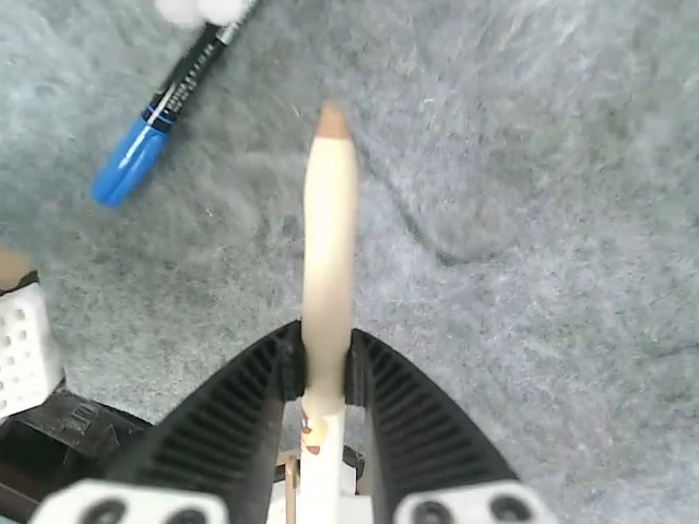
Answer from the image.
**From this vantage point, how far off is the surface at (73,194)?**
It's about 0.207 metres away.

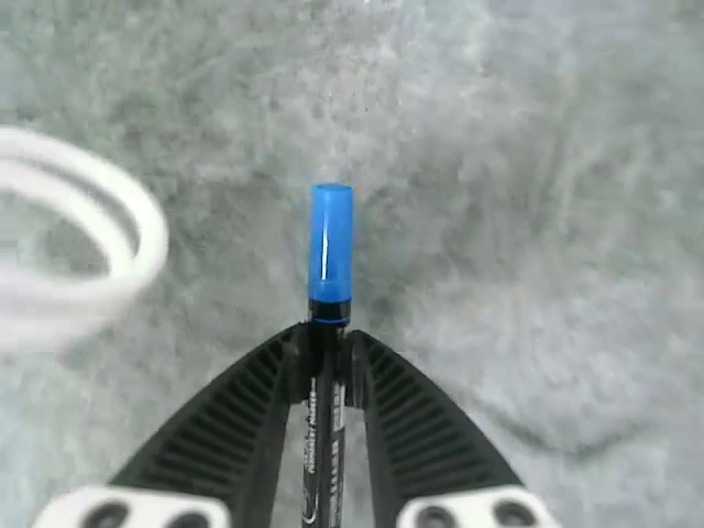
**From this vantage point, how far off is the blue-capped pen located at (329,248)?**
It's about 0.128 metres away.

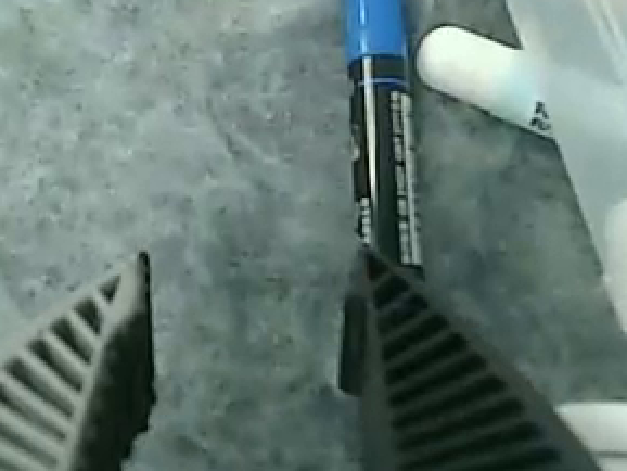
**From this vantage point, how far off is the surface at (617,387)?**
It's about 0.170 metres away.

